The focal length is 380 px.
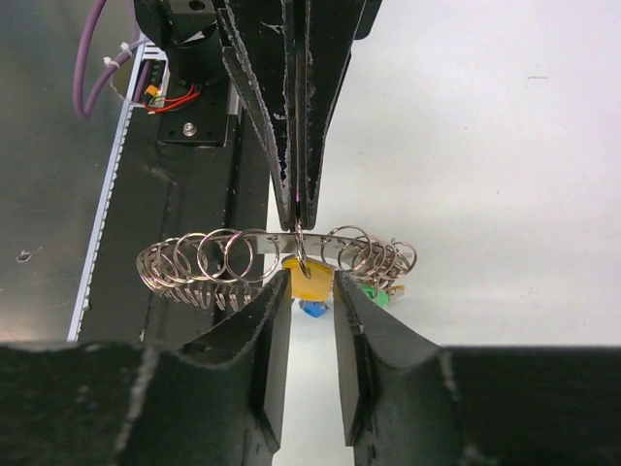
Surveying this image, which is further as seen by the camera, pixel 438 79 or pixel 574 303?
pixel 438 79

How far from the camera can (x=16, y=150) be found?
0.406 metres

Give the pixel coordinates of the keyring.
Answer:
[194,257]

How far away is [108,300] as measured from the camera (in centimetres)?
35.3

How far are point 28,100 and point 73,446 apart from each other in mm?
533

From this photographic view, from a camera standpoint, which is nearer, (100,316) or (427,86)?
(100,316)

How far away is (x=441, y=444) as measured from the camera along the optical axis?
0.032m

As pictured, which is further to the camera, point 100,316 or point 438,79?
point 438,79

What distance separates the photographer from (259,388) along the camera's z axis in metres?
0.065

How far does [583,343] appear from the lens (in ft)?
1.145

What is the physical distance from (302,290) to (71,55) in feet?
1.531

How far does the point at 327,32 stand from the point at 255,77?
0.079 feet

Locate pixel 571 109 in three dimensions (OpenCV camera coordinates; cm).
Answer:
(30.0, -14.7, 43.8)

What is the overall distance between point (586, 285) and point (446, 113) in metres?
0.231

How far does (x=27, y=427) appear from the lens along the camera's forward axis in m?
0.030

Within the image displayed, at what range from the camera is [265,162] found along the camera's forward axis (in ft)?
1.342

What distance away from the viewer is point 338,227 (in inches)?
14.86

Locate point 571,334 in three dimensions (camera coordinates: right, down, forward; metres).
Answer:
(0.240, 0.093, 0.351)
